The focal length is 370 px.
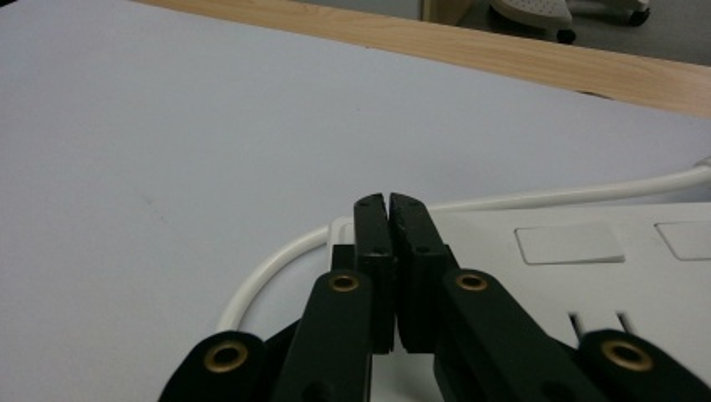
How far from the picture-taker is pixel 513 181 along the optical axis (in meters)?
0.17

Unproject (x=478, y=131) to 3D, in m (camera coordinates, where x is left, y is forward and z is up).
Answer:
(-0.065, 0.192, 0.036)

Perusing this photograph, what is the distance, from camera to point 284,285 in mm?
140

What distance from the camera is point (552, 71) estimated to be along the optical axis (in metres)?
0.26

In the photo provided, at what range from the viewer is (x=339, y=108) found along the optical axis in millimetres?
215

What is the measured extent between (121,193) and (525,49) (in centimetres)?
29.4

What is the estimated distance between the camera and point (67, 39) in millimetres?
316

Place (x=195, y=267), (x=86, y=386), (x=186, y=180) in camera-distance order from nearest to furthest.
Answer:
(x=86, y=386), (x=195, y=267), (x=186, y=180)

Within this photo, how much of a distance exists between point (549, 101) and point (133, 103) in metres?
0.26

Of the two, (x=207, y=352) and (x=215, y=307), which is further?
(x=215, y=307)

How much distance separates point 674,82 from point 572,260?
218 mm

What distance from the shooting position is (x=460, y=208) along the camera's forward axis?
0.14 metres

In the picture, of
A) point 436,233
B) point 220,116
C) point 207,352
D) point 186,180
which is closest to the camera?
point 207,352

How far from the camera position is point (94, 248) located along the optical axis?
0.525ft

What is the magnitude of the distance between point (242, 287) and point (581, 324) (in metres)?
0.11

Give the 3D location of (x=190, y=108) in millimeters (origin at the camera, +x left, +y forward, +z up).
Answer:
(103, 228, 58)

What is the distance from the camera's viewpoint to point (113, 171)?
0.19 metres

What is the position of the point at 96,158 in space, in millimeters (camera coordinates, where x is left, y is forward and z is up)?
(145, 203, 24)

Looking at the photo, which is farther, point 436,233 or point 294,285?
point 294,285

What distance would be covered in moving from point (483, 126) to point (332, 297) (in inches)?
6.22

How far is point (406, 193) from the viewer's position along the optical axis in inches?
6.58

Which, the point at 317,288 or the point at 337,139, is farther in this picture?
the point at 337,139

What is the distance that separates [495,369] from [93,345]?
142 millimetres
